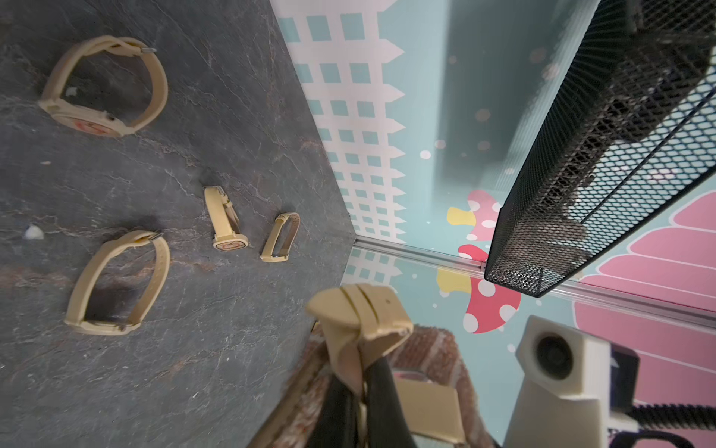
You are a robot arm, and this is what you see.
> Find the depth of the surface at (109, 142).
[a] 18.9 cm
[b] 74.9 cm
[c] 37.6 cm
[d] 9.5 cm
a
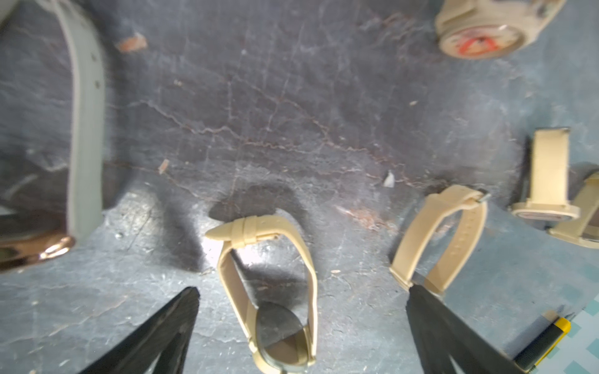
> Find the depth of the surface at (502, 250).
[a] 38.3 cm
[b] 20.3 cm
b
